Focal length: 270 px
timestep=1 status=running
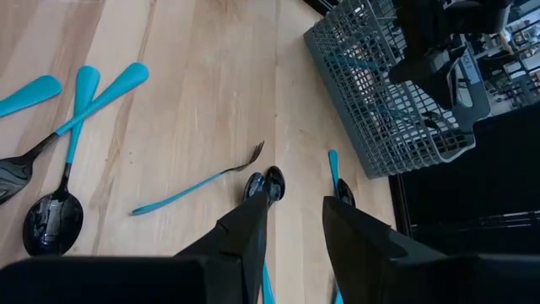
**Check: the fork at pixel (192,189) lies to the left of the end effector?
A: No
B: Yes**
B

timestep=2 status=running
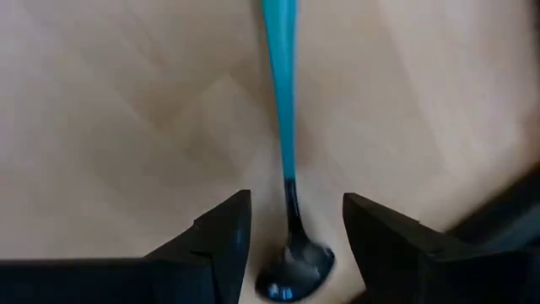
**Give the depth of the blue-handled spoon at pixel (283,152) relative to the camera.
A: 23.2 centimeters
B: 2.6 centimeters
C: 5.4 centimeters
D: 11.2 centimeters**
D

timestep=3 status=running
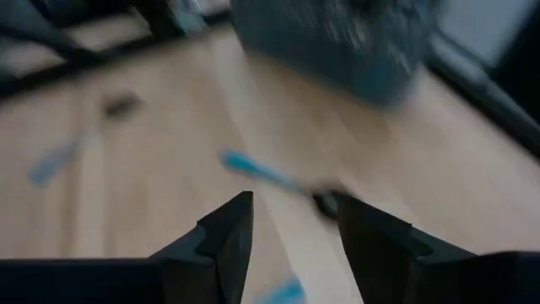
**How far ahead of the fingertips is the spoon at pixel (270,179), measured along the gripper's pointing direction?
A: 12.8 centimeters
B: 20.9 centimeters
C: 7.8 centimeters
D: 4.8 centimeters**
B

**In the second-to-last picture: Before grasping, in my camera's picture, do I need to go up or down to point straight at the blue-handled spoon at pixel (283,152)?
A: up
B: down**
A

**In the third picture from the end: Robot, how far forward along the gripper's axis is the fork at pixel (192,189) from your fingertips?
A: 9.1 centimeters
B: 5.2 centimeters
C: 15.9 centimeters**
C

